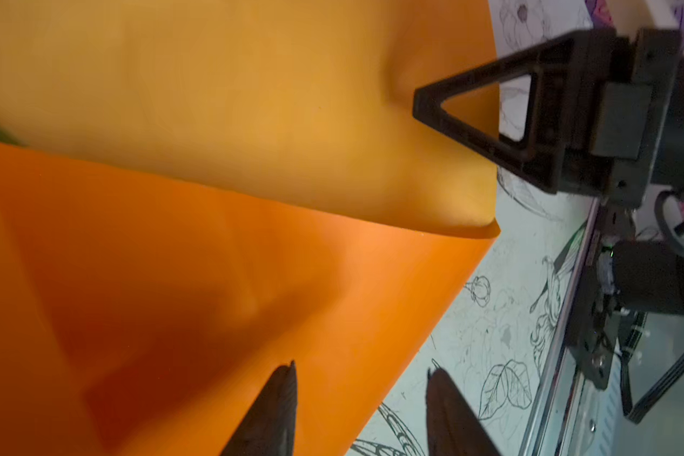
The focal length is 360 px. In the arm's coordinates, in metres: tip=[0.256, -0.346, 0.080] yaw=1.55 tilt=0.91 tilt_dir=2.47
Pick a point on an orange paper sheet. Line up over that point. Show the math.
Orange paper sheet: at (202, 23)
Spot straight below the gripper: (270, 355)
Error right in the image ≈ -0.032 m
Error up in the image ≈ 0.117 m
Image right, in the arm's axes = (cos(yaw), sin(yaw)) = (cos(1.55), sin(1.55)) = (0.021, 1.000)
Image up, in the arm's axes = (-sin(yaw), cos(yaw)) = (-1.000, 0.021)
Move = error right × image right + error up × image up = -0.032 × (0.021, 1.000) + 0.117 × (-1.000, 0.021) = (-0.118, -0.030) m
New position = tip + move = (0.256, -0.346) + (-0.118, -0.030) = (0.138, -0.376) m
Distance to move = √((-0.118)² + (-0.030)²) = 0.122 m
Lined up before the move (within 0.02 m)? 0.122 ≥ 0.02, so no
